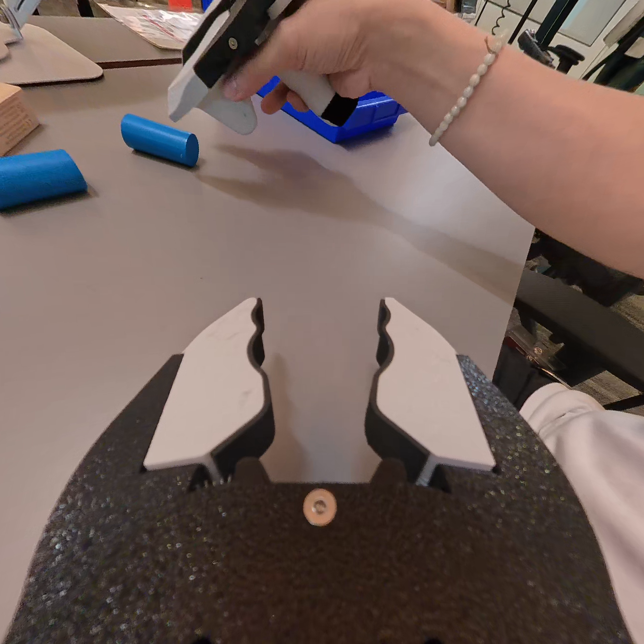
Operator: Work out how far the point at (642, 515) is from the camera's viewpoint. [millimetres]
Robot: 153 mm
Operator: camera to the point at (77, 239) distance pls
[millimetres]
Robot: 202 mm
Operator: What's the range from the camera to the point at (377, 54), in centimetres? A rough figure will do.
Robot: 20 cm
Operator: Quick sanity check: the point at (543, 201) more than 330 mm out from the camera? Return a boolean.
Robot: false
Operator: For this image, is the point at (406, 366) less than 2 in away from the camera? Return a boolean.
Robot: false
